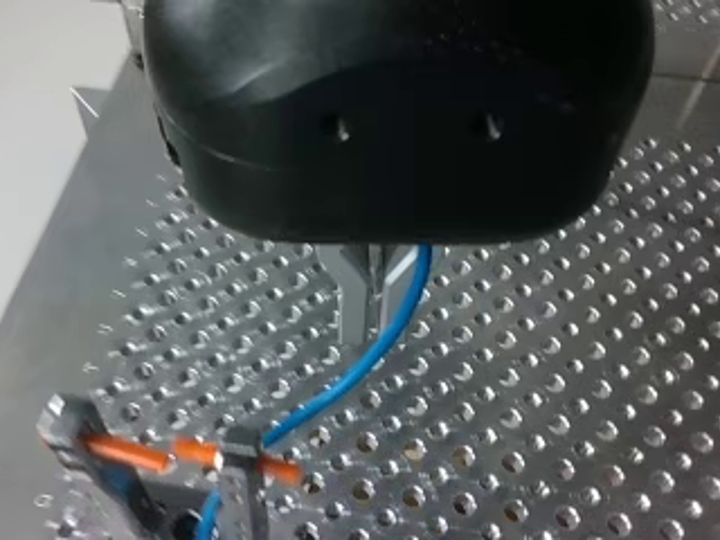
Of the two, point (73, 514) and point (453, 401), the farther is point (453, 401).
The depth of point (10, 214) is 35.9 cm.
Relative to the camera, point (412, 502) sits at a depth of 27.1 cm.
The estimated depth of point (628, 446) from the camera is 28.9 cm.
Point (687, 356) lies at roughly 32.1 cm from the camera.
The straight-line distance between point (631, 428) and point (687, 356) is 5.2 cm.
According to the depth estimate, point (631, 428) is 29.4 cm from the camera.
